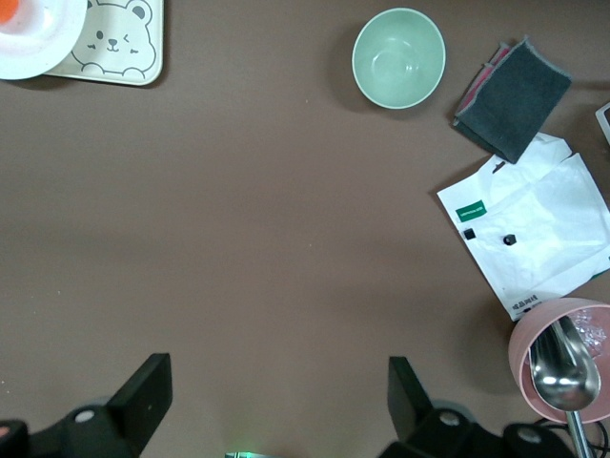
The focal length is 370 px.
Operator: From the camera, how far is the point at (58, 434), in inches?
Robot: 3.9 inches
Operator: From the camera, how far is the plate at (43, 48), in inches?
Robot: 19.7 inches
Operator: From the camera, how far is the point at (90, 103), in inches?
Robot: 20.6 inches
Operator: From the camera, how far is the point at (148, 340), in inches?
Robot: 24.0 inches
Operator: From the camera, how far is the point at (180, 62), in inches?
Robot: 20.3 inches
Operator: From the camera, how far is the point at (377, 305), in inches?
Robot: 23.9 inches
